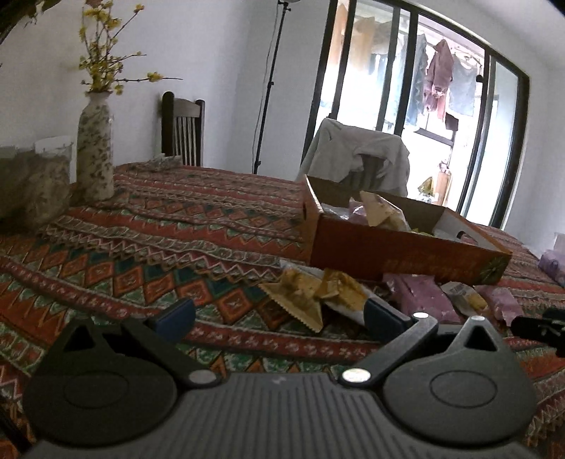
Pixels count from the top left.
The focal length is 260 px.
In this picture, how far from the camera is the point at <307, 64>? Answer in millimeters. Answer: 1739 mm
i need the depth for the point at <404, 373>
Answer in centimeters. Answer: 5.6 cm
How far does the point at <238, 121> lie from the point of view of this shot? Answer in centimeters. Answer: 186.5 cm
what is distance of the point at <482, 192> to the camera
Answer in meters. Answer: 2.264 m
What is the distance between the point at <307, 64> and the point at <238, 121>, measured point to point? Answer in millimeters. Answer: 713 mm
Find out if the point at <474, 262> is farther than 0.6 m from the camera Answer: no
